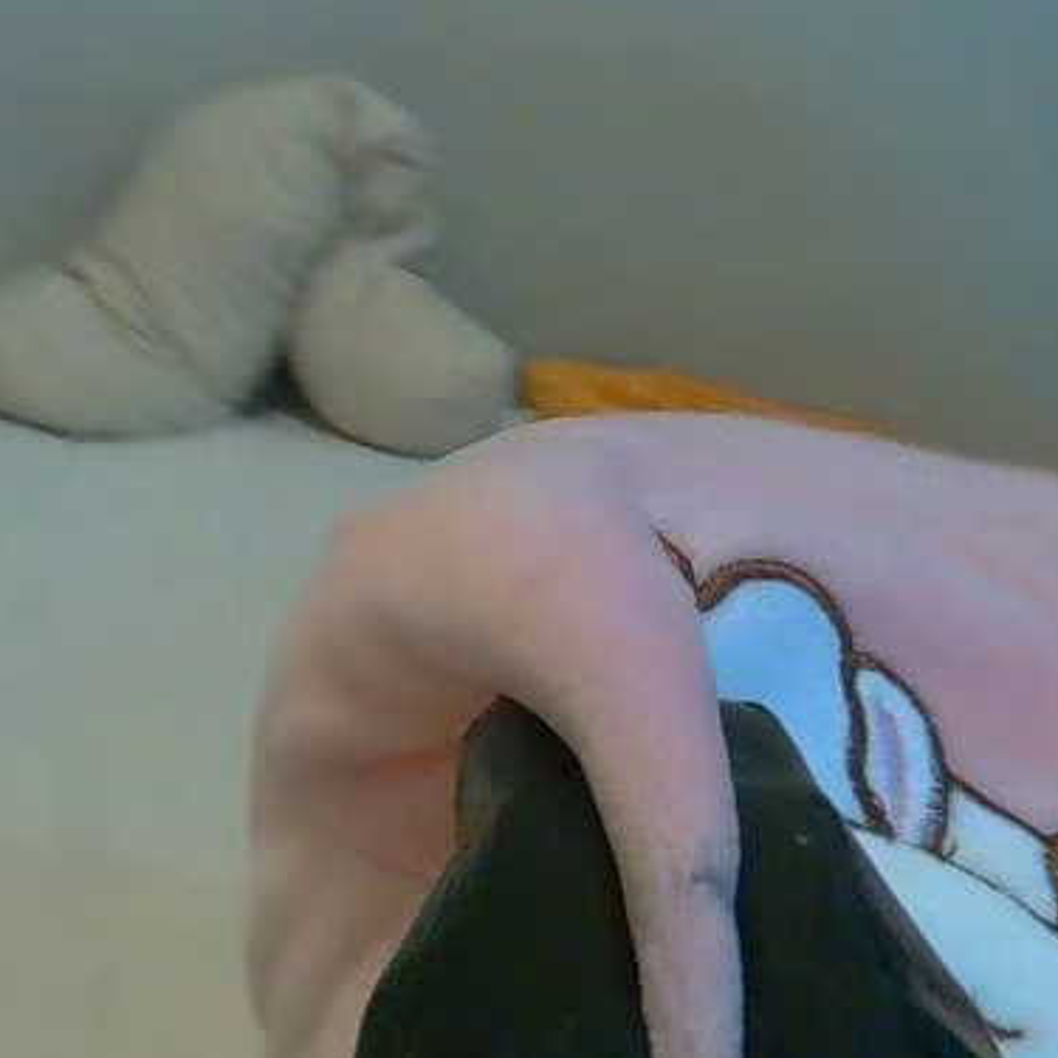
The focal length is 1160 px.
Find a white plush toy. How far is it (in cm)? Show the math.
Location: (275, 213)
Endpoints: (226, 415), (243, 88)
Apparent size = √((243 − 226)² + (415 − 88)²) = 327 px
Physical size ≈ 25.2 cm
Depth = focal length × physical size / apparent size = 1160 × 25.2 / 327 = 89.4 cm
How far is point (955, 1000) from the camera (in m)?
0.063
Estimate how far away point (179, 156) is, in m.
0.895
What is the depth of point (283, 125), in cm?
88.4
